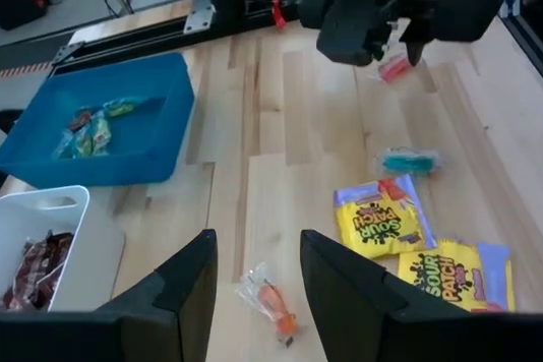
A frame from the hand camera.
[request] Which way should the yellow candy packet seen at <381, 223> be pushed to move it toward the middle of the photo, right or left?
[reply] left
[request] To tow the white bin seen at <60, 209> further from the centre of the photo, which side of it should the rope be tied to, left or right?
[reply] left
